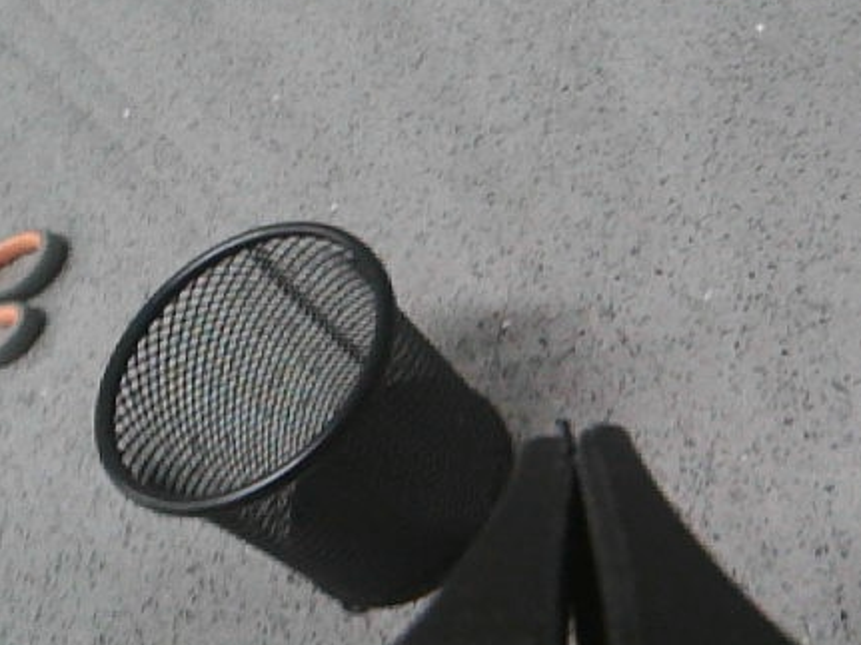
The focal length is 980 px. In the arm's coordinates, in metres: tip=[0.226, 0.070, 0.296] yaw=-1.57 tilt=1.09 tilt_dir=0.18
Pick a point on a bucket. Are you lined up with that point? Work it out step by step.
Bucket: pixel (282, 404)
Where the gripper would land if lowered vertically: below the image
Offset right in the image ≈ -0.155 m
Offset up in the image ≈ 0.124 m
Image right, in the arm's axes = (cos(yaw), sin(yaw)) = (cos(-1.57), sin(-1.57)) = (0.001, -1.000)
Image up, in the arm's axes = (-sin(yaw), cos(yaw)) = (1.000, 0.001)
Move = offset right * image right + offset up * image up = -0.155 * (0.001, -1.000) + 0.124 * (1.000, 0.001) = (0.124, 0.155) m
Goal = tip + move = (0.226, 0.070) + (0.124, 0.155) = (0.350, 0.225) m
Distance to move = sqrt(0.124^2 + 0.155^2) = 0.198 m
Lined up (within 0.02 m)? 0.198 >= 0.02, so no
